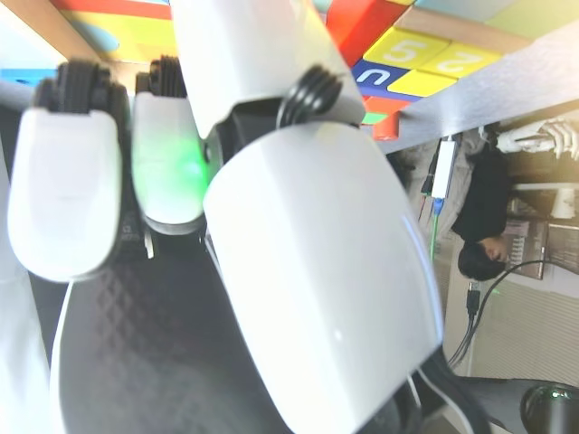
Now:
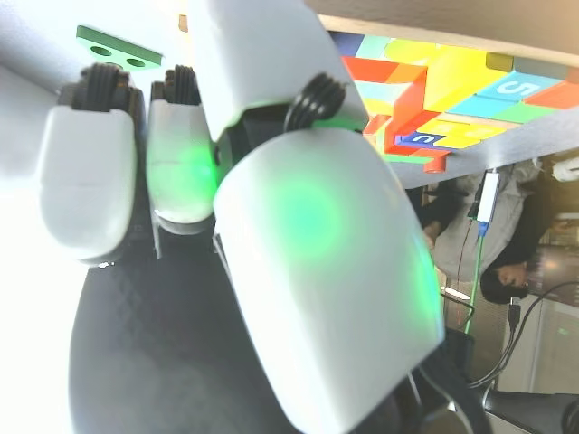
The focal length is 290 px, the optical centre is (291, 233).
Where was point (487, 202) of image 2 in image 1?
[442, 174]
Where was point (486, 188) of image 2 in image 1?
[441, 159]
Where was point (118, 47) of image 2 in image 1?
out of view
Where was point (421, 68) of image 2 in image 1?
out of view
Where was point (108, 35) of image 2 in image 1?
out of view
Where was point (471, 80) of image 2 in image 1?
out of view
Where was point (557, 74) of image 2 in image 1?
out of view
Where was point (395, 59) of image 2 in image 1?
out of view
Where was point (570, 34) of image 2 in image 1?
out of view
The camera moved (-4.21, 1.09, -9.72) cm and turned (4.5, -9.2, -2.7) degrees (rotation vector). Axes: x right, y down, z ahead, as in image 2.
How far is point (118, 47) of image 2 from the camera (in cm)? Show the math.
In image 1: out of view, so can't triangulate
Depth by eye ≈ 20.0 cm
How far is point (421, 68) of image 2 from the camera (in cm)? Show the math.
In image 1: out of view, so can't triangulate
Depth by eye ≈ 19.8 cm
